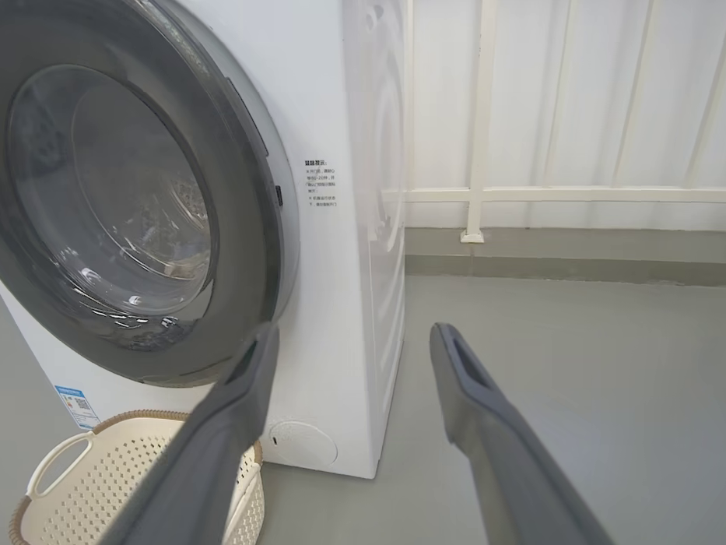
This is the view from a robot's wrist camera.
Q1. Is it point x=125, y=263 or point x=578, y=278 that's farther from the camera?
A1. Point x=578, y=278

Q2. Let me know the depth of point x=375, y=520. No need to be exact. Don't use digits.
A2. Fifty-two centimetres

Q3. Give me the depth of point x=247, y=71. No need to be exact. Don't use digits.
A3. Thirty-two centimetres

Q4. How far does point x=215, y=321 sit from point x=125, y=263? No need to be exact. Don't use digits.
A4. Twenty centimetres

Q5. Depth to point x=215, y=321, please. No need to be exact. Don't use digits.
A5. Forty-one centimetres

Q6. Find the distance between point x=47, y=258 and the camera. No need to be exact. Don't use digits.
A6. Forty-seven centimetres

